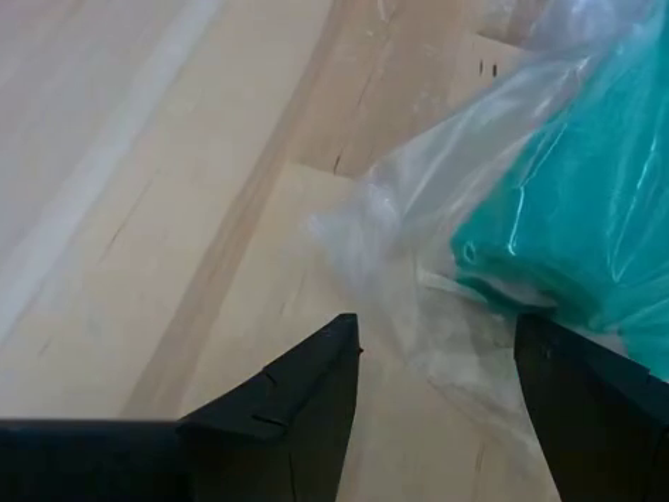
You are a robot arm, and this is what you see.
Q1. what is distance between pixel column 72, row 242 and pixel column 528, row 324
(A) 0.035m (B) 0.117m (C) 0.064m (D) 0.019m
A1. (B) 0.117m

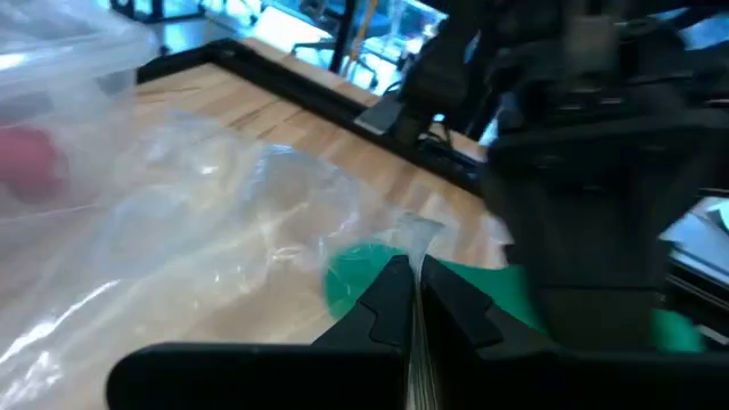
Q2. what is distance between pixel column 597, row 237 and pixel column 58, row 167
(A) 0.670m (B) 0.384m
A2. (B) 0.384m

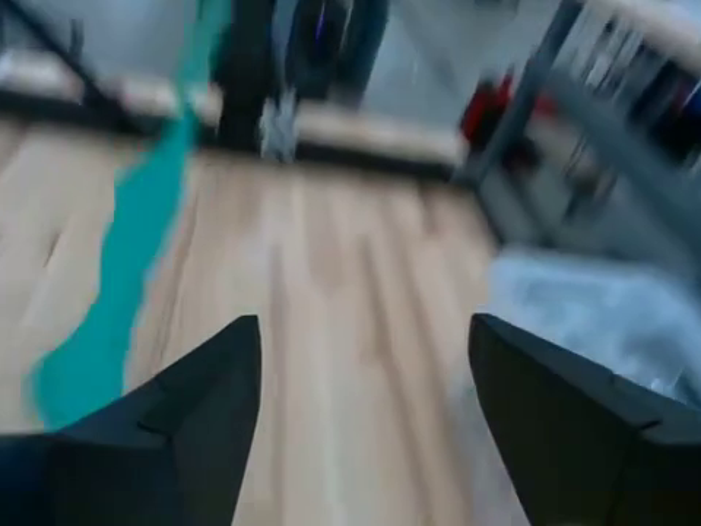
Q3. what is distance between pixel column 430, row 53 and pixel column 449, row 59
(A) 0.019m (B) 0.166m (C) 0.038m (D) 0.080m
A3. (B) 0.166m

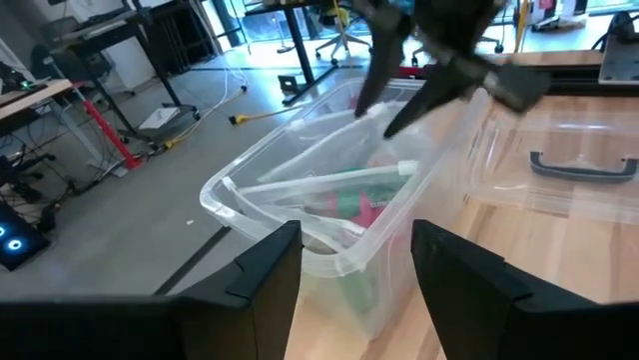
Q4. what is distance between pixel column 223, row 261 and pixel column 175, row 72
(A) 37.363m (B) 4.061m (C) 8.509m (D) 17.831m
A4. (B) 4.061m

